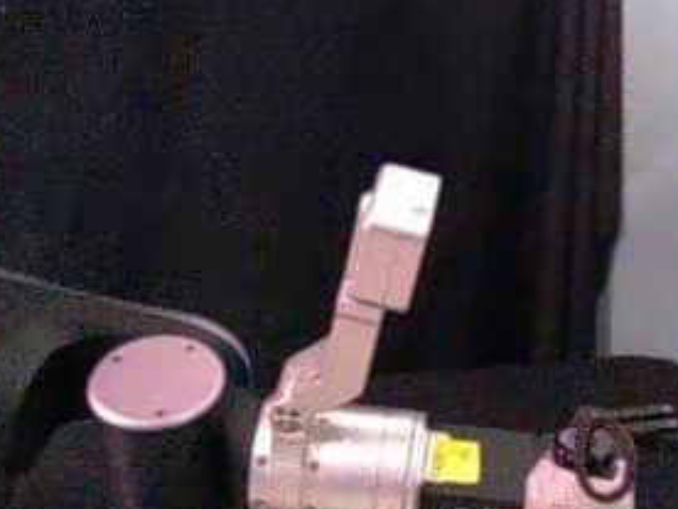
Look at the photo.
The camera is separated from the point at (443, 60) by 1034mm.
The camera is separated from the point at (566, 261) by 1083mm.
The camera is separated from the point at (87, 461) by 786mm.
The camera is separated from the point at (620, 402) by 865mm.
